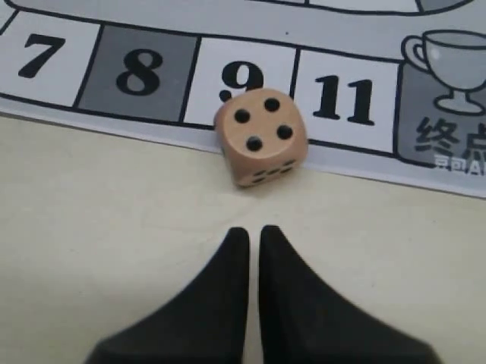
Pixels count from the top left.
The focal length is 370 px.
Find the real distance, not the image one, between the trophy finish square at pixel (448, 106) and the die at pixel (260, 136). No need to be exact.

Straight line: 9 cm.

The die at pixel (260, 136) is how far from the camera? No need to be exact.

13 cm, roughly.

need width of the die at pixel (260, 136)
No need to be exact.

I'd estimate 3 cm.

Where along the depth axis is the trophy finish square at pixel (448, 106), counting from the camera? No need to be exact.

Around 16 cm.

